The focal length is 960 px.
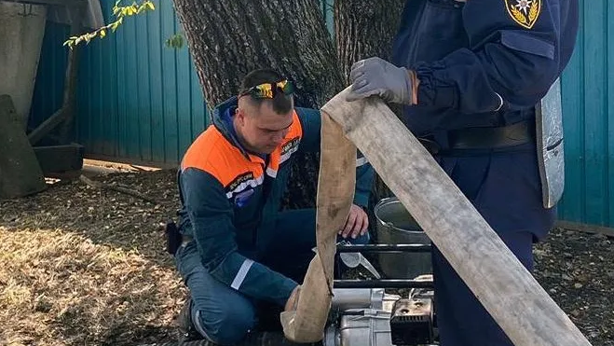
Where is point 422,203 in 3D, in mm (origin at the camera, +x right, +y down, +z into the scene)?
(267, 70, 2212)

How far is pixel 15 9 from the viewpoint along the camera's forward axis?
23.2ft

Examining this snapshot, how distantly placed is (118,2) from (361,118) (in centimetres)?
544

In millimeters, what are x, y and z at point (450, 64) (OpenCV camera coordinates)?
(348, -262, 2301)

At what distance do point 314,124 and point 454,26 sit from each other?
1.39 metres

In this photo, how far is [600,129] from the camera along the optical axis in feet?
17.4

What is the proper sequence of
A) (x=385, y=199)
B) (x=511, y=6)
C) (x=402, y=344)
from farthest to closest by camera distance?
(x=385, y=199)
(x=402, y=344)
(x=511, y=6)

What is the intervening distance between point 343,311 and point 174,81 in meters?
4.32

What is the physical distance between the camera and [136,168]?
7.59 m

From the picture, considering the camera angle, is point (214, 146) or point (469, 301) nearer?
point (469, 301)

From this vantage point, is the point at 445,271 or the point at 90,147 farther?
the point at 90,147

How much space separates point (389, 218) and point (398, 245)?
0.81 meters

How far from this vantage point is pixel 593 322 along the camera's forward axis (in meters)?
4.26

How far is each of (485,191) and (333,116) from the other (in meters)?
0.45

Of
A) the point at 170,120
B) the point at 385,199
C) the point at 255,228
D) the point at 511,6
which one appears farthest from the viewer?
the point at 170,120

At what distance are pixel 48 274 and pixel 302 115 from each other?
6.54ft

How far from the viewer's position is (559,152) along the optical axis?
8.57ft

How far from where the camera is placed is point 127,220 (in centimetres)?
607

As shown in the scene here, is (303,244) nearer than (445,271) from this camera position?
No

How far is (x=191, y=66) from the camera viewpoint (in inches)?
278

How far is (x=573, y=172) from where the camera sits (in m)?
5.43

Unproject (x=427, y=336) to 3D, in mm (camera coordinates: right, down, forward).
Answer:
(379, 508, 3046)

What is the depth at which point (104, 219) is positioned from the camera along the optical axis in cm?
614
